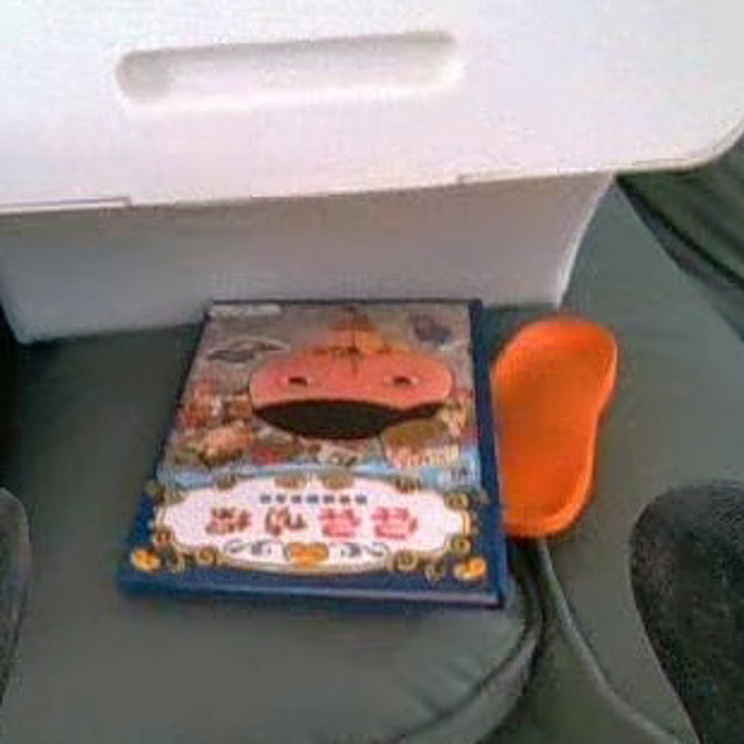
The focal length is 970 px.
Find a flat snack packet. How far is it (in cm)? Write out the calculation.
Location: (327, 462)
Edges: (166, 438), (492, 455)
Span in the image = sqrt((492 - 166)^2 + (455 - 438)^2) = 326 px
True span ≈ 13.4 cm
Distance = focal length * true span / span in the image = 970 * 13.4 / 326 = 39.9 cm
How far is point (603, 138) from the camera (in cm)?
37.4
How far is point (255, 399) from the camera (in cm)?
42.5
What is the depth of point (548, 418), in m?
0.412
